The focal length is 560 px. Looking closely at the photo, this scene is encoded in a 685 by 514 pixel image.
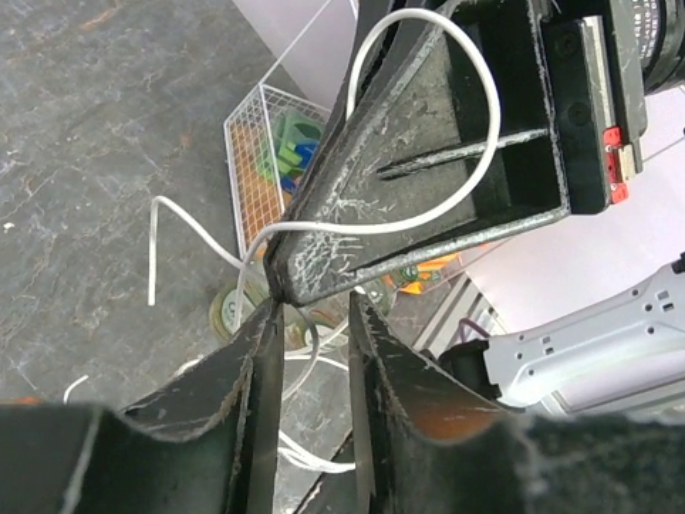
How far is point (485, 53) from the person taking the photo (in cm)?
14.8

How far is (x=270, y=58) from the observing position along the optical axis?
82.0 cm

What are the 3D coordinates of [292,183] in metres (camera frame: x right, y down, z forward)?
(-0.061, -0.088, 0.667)

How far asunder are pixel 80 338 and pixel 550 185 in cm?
41.4

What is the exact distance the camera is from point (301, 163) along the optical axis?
0.643 m

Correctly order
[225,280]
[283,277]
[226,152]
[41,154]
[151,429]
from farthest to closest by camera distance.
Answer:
[226,152] → [225,280] → [41,154] → [283,277] → [151,429]

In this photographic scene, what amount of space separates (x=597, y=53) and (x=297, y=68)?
2.467 ft

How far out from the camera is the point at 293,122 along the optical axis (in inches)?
25.65

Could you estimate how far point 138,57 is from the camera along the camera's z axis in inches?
25.24

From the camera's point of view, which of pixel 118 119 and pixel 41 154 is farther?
pixel 118 119

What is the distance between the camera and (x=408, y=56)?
132 mm

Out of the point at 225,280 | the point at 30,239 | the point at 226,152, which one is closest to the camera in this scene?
the point at 30,239

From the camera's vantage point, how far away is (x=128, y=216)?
0.534m

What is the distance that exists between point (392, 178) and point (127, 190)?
1.547 feet

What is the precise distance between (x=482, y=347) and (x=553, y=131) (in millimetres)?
441

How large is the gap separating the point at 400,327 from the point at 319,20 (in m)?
0.456

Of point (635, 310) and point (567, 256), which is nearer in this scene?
point (635, 310)

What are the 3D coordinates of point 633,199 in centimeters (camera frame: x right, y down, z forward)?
(37.9, -7.6, 73.4)

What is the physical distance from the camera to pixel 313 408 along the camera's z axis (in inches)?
22.78

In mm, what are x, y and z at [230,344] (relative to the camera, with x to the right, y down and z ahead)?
(-21, 17, 106)

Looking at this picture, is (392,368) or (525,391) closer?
(392,368)

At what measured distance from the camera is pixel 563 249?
0.812 meters

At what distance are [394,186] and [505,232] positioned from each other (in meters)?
0.032
